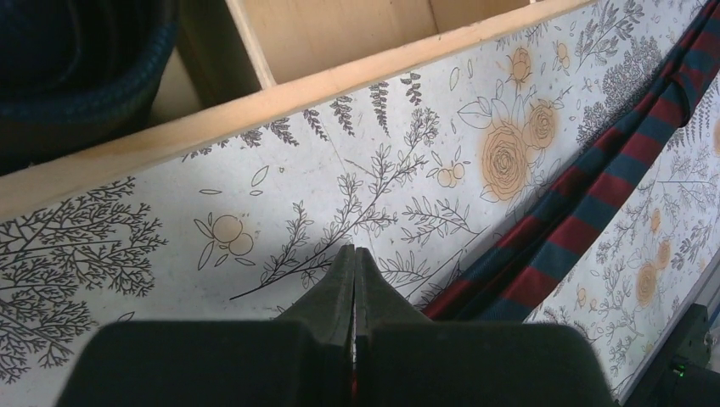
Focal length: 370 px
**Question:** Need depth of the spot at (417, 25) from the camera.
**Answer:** About 0.16 m.

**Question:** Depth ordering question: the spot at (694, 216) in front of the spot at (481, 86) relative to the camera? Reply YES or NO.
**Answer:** NO.

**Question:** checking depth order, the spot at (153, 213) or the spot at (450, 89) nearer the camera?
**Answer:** The spot at (153, 213).

